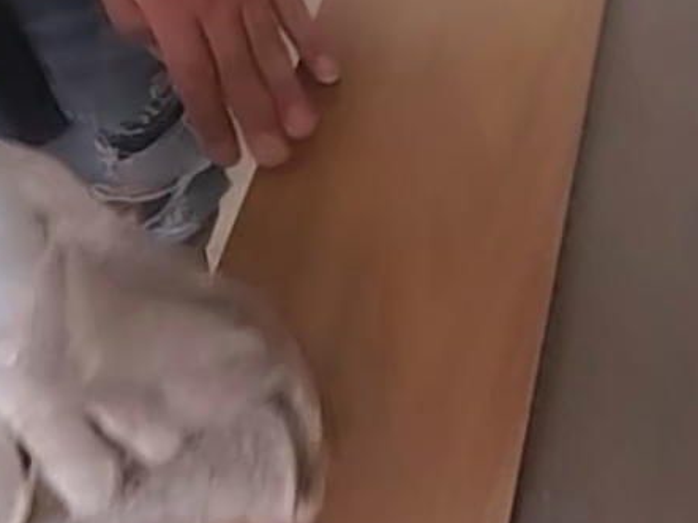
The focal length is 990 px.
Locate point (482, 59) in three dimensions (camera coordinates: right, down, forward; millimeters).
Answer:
(68, -103, 495)

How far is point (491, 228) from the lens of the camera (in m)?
0.438

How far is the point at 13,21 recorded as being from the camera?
597mm

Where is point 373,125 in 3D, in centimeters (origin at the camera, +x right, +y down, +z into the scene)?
(1.2, -6.6, 46.9)

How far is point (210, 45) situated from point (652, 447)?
26.9cm

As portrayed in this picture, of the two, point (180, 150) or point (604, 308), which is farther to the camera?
point (180, 150)

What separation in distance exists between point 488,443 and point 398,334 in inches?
2.22

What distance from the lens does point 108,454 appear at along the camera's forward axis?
0.388 meters

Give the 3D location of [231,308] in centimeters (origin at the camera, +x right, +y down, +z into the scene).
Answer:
(-4.6, 1.7, 38.8)

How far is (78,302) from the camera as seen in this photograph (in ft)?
1.222

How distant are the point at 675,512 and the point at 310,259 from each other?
0.176 meters

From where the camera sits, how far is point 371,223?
0.442 metres

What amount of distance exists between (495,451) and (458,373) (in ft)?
0.109

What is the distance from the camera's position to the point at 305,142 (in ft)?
1.510

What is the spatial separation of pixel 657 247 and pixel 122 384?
0.822 ft

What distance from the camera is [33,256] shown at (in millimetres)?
390

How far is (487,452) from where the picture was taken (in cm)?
39.8

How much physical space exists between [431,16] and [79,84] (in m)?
0.266

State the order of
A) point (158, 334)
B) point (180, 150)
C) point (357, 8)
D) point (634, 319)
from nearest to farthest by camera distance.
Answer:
1. point (158, 334)
2. point (634, 319)
3. point (357, 8)
4. point (180, 150)

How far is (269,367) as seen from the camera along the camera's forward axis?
378 millimetres

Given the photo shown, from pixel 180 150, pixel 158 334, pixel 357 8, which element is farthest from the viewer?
pixel 180 150

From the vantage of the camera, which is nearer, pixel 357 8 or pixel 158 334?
pixel 158 334
